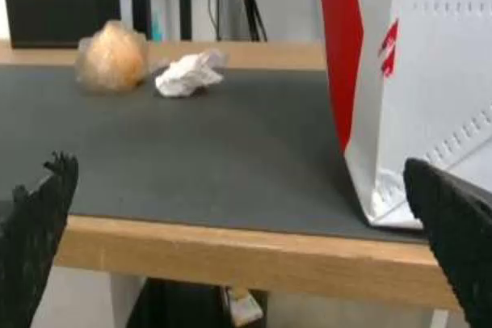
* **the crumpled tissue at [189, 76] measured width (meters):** 0.043
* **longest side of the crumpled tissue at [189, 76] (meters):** 0.098
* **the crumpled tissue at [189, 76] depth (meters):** 0.465
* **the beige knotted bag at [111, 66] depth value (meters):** 0.486
